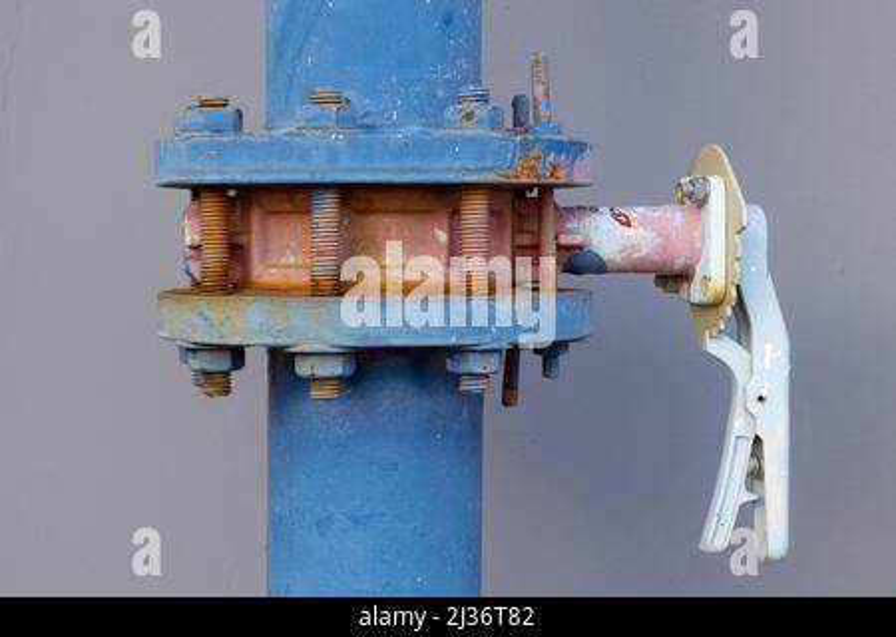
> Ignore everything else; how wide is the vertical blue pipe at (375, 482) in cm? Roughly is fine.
11 centimetres
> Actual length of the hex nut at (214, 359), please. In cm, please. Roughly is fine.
3 centimetres
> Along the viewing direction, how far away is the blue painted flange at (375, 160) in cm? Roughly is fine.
112 centimetres
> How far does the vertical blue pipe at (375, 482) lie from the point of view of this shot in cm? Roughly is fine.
118 centimetres
